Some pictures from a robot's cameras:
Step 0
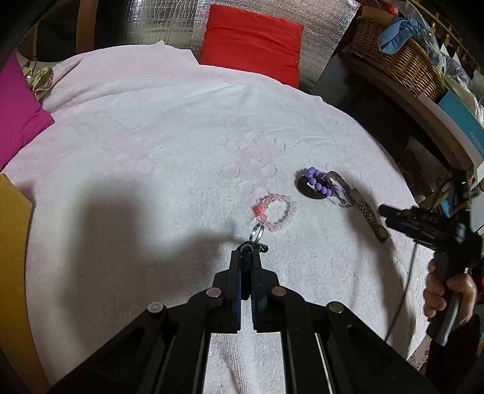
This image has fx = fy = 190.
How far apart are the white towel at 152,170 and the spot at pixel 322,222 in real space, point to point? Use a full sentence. The distance separating the white towel at 152,170 and the spot at pixel 322,222 is roughly 212 millimeters.
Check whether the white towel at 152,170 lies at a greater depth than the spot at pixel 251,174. no
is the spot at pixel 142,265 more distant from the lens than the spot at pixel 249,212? no
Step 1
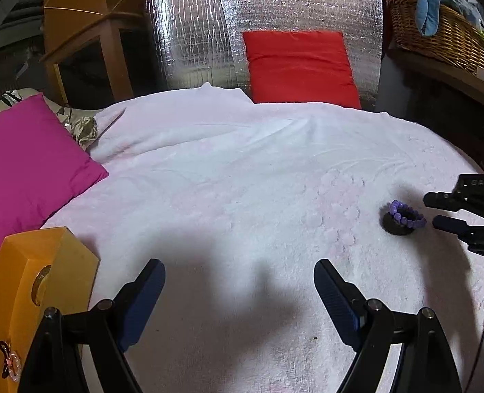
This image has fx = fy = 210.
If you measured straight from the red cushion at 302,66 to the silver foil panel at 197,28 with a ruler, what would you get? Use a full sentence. The Euclidean distance from the red cushion at 302,66 to the silver foil panel at 197,28 measures 465 millimeters.
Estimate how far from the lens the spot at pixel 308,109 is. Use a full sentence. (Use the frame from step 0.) From where the picture was taken, the spot at pixel 308,109 is about 432 millimeters away.
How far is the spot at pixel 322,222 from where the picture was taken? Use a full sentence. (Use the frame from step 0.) Looking through the camera, the spot at pixel 322,222 is about 214 millimeters away.
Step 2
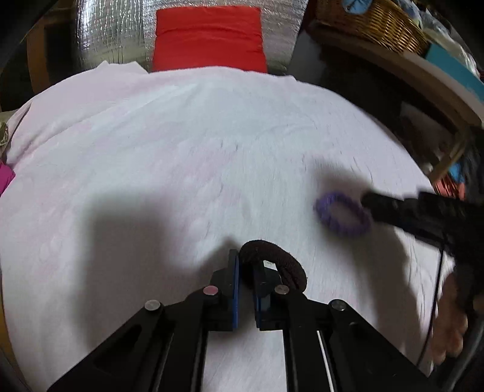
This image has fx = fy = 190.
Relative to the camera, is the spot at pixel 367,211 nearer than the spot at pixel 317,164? yes
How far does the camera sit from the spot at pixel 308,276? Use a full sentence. Relative to the camera, the spot at pixel 308,276 sits at a depth of 130 millimeters.
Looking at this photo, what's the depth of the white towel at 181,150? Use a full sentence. The white towel at 181,150 has a depth from the camera of 189 millimeters.
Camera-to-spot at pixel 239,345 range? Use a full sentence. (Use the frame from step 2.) Judging by eye, the spot at pixel 239,345 is 97 millimeters from the camera.
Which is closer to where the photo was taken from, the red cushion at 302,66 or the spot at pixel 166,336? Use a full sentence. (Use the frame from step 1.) Looking at the red cushion at 302,66 and the spot at pixel 166,336, what sits nearer the lens is the spot at pixel 166,336.
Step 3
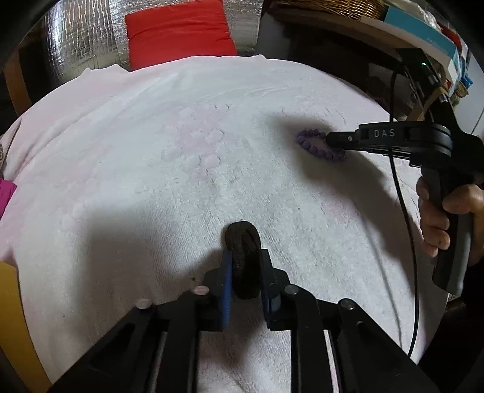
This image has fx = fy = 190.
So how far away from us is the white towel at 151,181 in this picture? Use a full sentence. Looking through the camera, the white towel at 151,181 is about 160 millimeters away.
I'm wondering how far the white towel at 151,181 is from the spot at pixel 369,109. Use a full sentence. Going straight from the spot at pixel 369,109 to the white towel at 151,181 covers 489 millimeters.
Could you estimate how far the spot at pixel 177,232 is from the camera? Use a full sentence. The spot at pixel 177,232 sits 137 millimeters from the camera.
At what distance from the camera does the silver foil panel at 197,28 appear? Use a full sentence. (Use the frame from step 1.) The z-distance from the camera to the silver foil panel at 197,28 is 661 millimeters.
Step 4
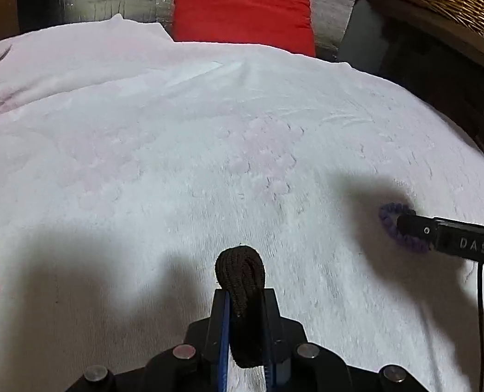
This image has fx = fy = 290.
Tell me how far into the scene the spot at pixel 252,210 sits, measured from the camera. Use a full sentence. From the lens, the spot at pixel 252,210 is about 236 millimeters away.
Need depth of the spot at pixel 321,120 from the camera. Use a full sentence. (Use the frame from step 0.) The picture puts the spot at pixel 321,120 at a depth of 408 millimeters.
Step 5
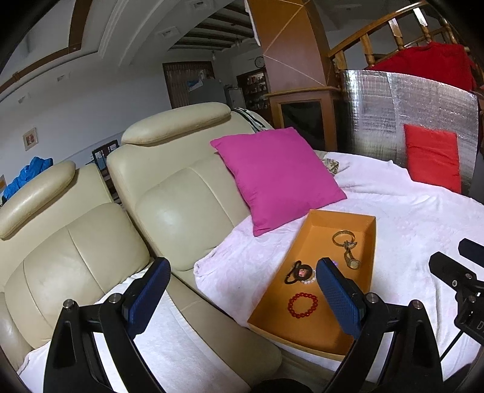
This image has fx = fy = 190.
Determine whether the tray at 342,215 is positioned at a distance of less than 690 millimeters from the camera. yes
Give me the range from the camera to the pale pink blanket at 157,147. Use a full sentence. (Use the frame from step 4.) The pale pink blanket at 157,147 has a depth from the camera of 280 millimeters.
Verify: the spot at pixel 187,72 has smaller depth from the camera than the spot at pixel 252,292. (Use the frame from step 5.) no
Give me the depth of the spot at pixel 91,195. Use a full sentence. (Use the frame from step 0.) The distance between the lens and the spot at pixel 91,195 is 151 millimeters.
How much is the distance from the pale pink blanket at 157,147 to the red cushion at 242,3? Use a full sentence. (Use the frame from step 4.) A string stretched from the pale pink blanket at 157,147 to the red cushion at 242,3 would measure 616 millimeters.
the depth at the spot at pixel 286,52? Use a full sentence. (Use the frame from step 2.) The spot at pixel 286,52 has a depth from the camera of 634 millimeters.
